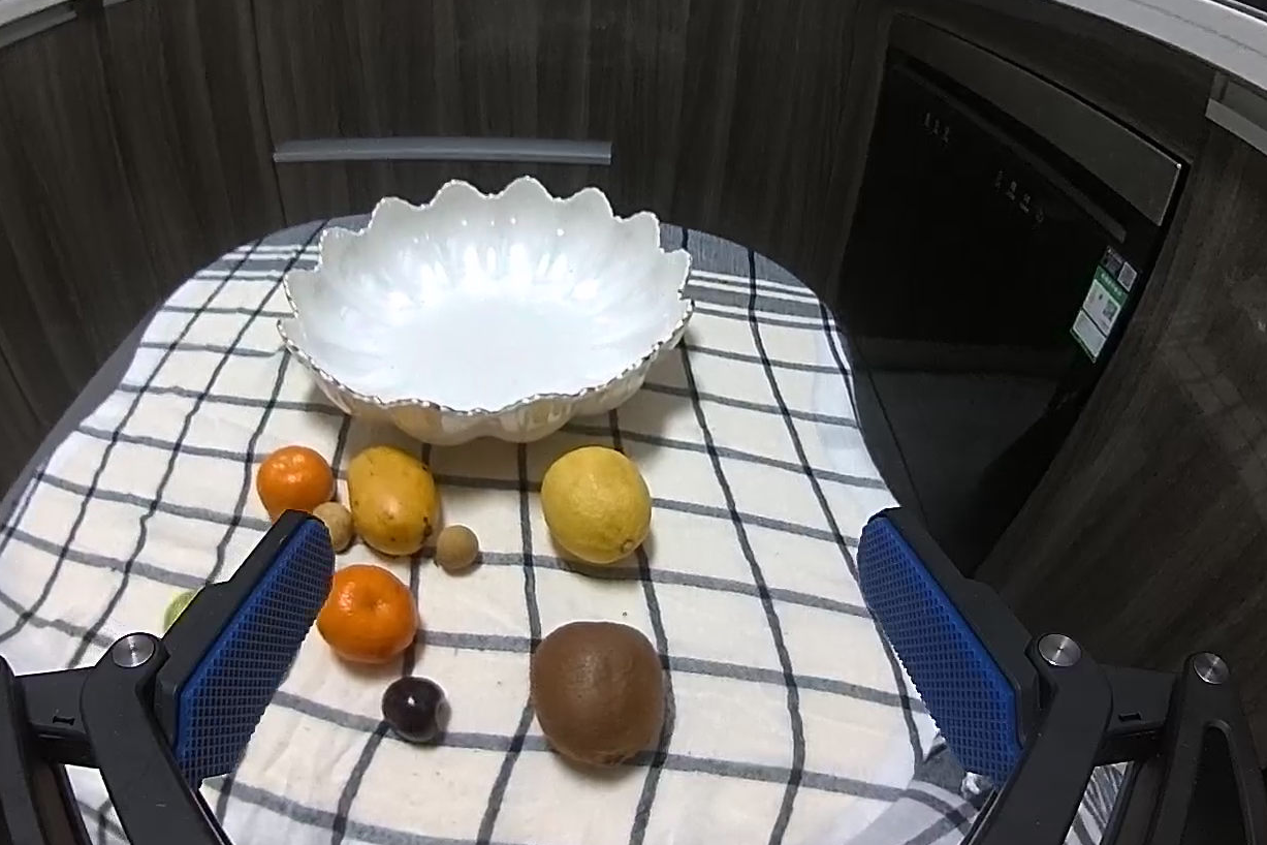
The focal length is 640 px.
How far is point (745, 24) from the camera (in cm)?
82.9
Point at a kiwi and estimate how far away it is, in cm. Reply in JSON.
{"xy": [599, 692], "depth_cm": 21.4}
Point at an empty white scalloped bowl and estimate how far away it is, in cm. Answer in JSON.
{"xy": [481, 309], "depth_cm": 49.4}
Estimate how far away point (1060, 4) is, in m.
0.39
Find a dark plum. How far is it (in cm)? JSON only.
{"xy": [414, 709], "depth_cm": 22.5}
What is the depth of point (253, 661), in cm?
7.3
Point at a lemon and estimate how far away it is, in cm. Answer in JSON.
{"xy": [596, 502], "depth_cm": 29.5}
